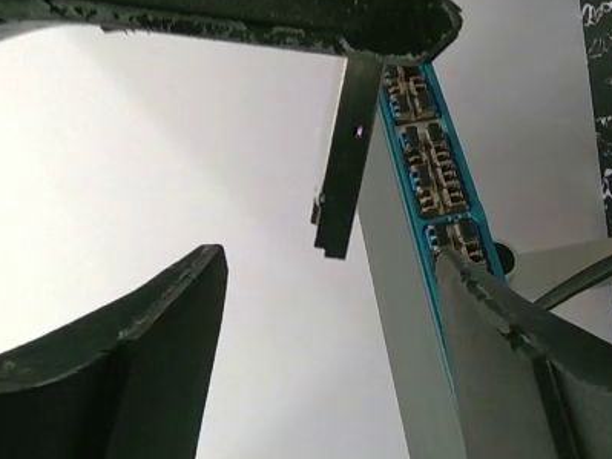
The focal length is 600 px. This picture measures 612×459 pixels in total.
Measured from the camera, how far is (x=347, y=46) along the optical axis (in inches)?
4.22

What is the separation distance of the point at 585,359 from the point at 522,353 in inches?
0.41

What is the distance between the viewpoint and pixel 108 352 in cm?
8.1

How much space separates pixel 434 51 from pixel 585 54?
727 mm

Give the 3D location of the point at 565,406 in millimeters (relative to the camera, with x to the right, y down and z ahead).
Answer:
(31, 21, 71)

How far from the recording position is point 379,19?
106 millimetres

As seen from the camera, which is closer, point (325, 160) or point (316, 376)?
point (325, 160)

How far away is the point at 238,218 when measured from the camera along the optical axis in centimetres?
74.2

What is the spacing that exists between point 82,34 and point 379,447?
24.69 inches

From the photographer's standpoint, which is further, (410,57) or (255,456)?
(255,456)

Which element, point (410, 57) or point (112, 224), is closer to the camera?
point (410, 57)

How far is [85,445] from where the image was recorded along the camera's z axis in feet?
0.23

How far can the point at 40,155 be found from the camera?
0.73 m

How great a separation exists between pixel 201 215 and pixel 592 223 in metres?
0.49

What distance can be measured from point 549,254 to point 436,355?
191mm

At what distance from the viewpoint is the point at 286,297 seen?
75.1 centimetres

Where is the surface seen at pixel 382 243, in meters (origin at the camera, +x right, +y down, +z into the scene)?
(0.061, 0.010, 0.472)

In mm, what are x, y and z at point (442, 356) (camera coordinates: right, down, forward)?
(69, 63, 301)

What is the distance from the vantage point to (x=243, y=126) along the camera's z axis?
733 millimetres

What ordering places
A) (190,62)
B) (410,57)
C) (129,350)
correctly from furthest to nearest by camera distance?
1. (190,62)
2. (410,57)
3. (129,350)

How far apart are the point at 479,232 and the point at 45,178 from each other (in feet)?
1.91

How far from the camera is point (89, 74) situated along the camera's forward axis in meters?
0.72

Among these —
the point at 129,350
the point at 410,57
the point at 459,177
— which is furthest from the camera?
the point at 459,177
